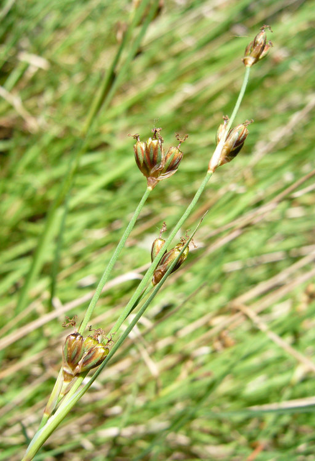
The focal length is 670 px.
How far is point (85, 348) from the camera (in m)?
0.053
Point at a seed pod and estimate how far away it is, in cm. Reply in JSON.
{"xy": [72, 354], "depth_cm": 5.2}
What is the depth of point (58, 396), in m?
0.053
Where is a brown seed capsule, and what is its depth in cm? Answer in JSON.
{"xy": [156, 158], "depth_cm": 5.5}
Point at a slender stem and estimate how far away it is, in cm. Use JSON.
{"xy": [160, 256], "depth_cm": 5.2}
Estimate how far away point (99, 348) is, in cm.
5.2
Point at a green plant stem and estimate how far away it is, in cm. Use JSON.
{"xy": [96, 296], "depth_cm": 5.1}
